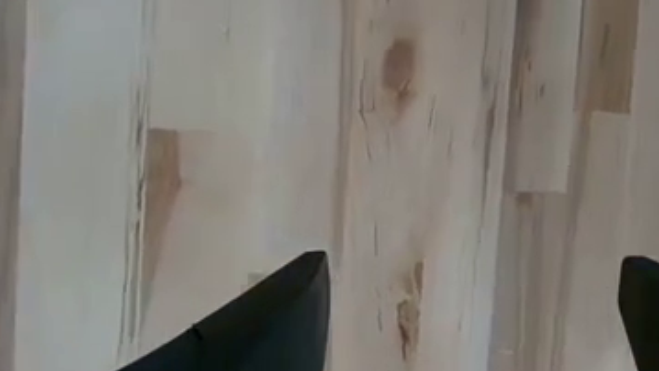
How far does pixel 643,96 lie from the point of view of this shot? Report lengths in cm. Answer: The camera is 33.9cm from pixel 643,96.
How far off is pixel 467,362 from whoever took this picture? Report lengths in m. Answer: 0.320m from the camera.
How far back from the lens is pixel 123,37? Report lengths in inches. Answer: It's about 10.2in away.
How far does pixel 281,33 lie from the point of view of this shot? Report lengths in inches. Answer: Pixel 281,33 sits about 10.9in away.
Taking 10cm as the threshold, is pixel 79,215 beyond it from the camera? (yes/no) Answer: yes
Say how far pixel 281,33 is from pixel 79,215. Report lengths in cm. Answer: Straight line: 11.4cm.
